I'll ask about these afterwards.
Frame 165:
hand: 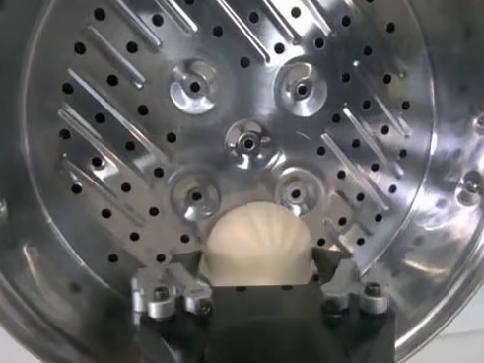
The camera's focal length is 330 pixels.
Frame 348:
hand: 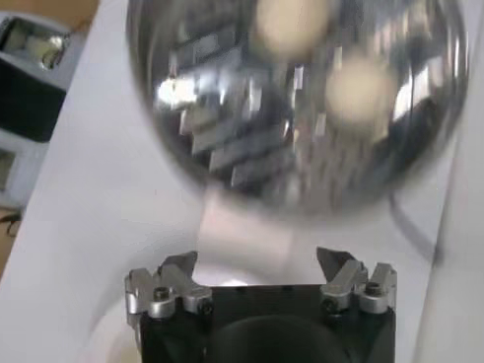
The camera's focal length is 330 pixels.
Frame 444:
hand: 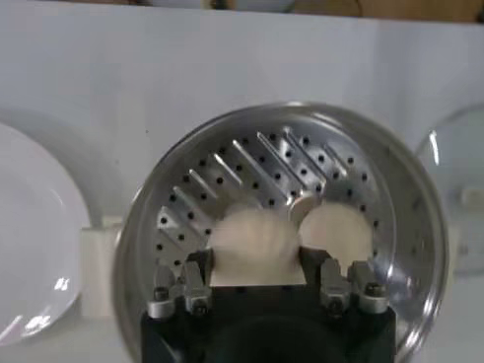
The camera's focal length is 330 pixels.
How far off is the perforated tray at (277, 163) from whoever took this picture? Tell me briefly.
It's 0.331 m away.
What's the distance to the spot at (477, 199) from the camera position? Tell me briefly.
Estimated at 0.515 m.
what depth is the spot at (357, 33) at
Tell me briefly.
Somewhere near 0.453 m.
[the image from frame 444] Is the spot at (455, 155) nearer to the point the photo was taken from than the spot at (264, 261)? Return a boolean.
False
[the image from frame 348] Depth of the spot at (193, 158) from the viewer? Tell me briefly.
Close to 0.323 m.
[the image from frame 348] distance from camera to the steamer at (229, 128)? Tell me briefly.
0.331 m.
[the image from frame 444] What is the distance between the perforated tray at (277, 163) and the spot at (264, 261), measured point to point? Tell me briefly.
The distance is about 0.128 m.
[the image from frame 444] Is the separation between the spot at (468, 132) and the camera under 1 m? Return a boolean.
True
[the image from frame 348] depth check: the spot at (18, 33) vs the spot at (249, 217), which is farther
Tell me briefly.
The spot at (18, 33) is more distant.
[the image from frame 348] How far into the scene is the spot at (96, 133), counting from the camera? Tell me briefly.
Somewhere near 0.463 m.
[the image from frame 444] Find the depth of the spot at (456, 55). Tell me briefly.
0.476 m, roughly.
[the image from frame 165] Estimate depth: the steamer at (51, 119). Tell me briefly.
Roughly 0.196 m.
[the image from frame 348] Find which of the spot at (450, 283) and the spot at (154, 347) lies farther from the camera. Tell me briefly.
That would be the spot at (450, 283).
